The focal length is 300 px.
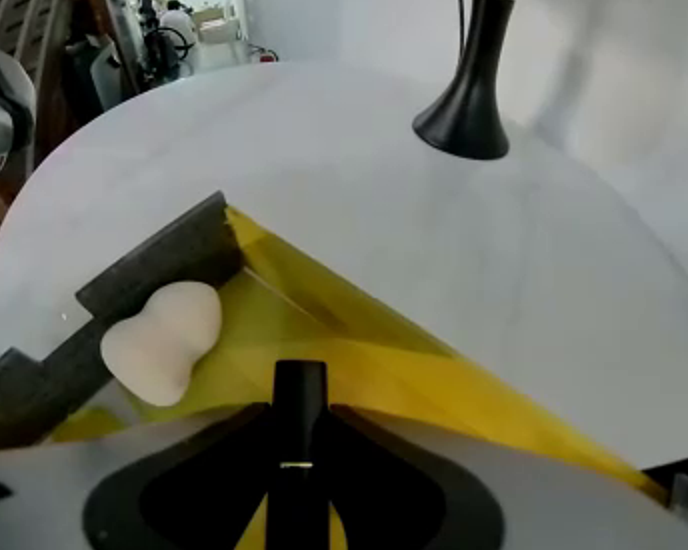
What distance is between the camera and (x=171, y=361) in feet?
0.349

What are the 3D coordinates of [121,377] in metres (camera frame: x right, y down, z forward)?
(-0.088, 0.043, 0.098)

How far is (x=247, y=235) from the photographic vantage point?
140 mm

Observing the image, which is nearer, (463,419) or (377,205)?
(463,419)

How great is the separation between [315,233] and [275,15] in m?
1.821

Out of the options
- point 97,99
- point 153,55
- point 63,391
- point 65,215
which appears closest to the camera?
point 63,391

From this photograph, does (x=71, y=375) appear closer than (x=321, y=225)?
Yes

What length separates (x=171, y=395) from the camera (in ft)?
0.346

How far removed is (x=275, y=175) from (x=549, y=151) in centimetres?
28.4

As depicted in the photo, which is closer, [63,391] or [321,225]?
[63,391]

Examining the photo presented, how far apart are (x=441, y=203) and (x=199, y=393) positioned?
0.199 meters

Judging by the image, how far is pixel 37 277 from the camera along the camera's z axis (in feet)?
0.517

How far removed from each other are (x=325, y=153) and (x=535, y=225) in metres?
0.180

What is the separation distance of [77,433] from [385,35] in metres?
0.744

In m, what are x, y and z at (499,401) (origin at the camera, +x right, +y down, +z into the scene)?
(0.055, 0.044, 0.099)

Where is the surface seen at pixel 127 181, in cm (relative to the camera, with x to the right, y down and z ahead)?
(-19.7, -8.5, 22.5)

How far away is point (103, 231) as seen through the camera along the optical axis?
0.187m

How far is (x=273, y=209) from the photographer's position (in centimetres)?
20.7

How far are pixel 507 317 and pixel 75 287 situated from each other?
27.3 centimetres

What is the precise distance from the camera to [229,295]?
0.158 m

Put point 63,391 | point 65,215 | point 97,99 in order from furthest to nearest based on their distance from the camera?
point 97,99, point 65,215, point 63,391

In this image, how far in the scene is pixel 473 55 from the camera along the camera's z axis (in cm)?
21.7

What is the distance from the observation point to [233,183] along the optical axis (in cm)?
22.4
